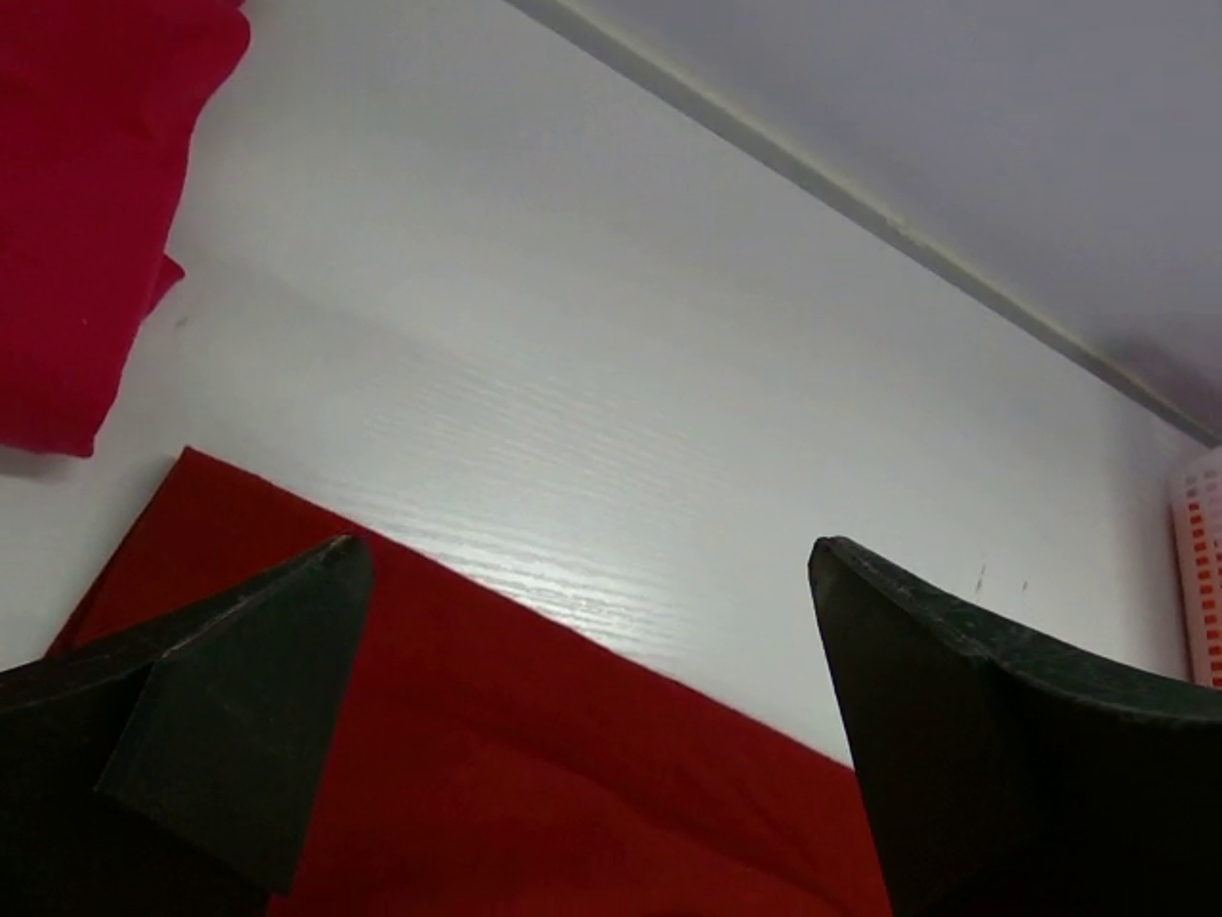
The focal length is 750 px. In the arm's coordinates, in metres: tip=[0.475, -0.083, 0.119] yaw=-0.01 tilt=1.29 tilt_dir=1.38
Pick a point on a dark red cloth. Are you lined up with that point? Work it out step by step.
Dark red cloth: at (520, 772)
Spot straight below the gripper: (422, 619)
Error right in the image ≈ 0.034 m
Error up in the image ≈ -0.045 m
Image right, in the arm's axes = (cos(yaw), sin(yaw)) = (cos(-0.01), sin(-0.01)) = (1.000, -0.010)
Image up, in the arm's axes = (-sin(yaw), cos(yaw)) = (0.010, 1.000)
Move = error right × image right + error up × image up = 0.034 × (1.000, -0.010) + (-0.045) × (0.010, 1.000) = (0.034, -0.045) m
New position = tip + move = (0.475, -0.083) + (0.034, -0.045) = (0.509, -0.128) m
Distance to move = √(0.034² + (-0.045)²) = 0.056 m
Lined up (within 0.02 m)? 0.056 ≥ 0.02, so no
